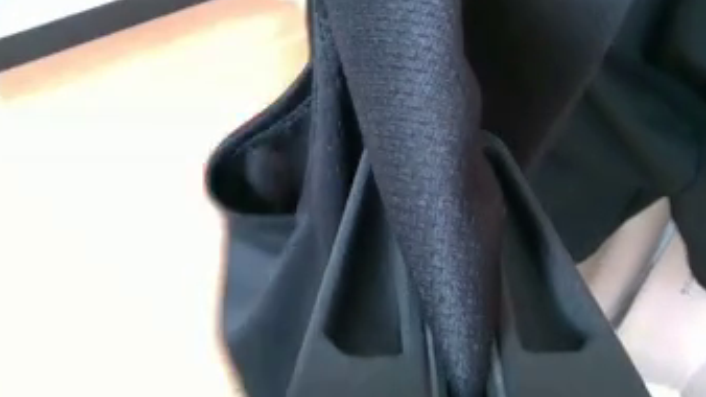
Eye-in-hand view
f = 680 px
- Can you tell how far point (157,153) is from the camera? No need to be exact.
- Its depth is about 1.4 m.
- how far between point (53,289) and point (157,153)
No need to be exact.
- Best guess: 0.3 m.
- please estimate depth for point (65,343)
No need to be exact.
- Its depth is about 1.1 m.
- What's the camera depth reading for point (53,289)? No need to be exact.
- The depth is 1.2 m.
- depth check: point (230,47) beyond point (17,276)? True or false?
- True.
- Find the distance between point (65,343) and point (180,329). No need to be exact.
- About 0.2 m apart.
